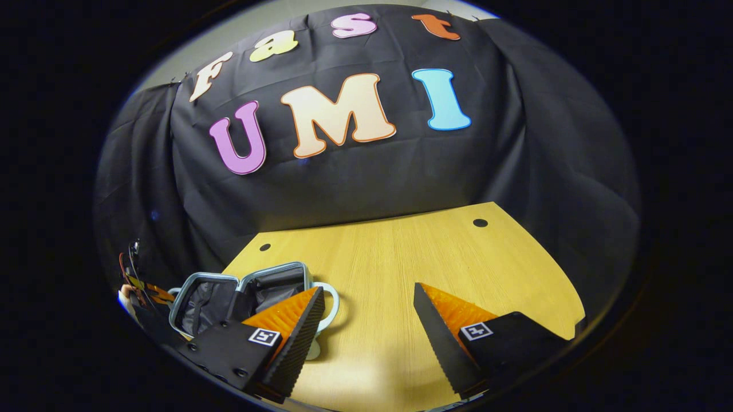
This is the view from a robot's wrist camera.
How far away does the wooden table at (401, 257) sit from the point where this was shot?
The camera is 0.521 m from the wooden table at (401, 257).

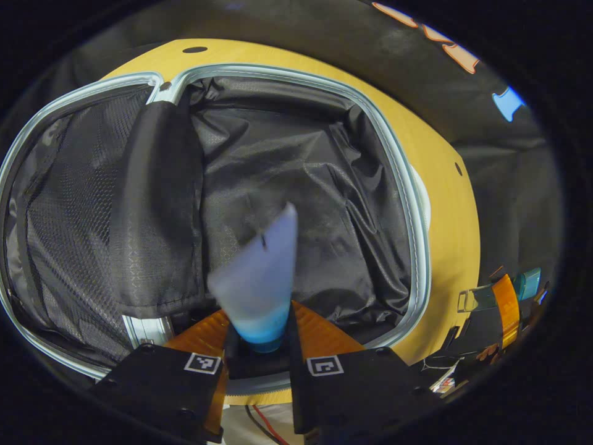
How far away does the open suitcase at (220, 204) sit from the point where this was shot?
The camera is 0.172 m from the open suitcase at (220, 204).

